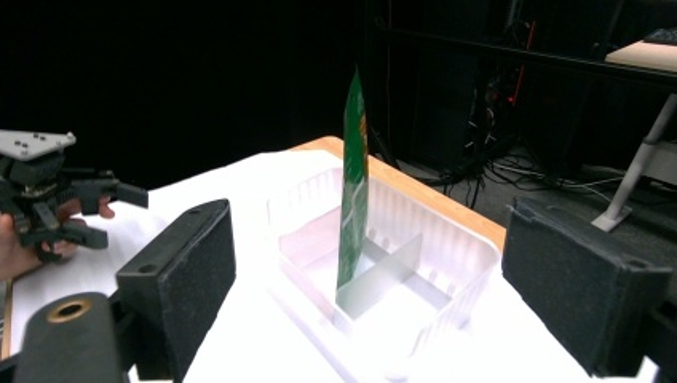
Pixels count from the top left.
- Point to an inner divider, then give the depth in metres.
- (x=384, y=270), 0.365 metres
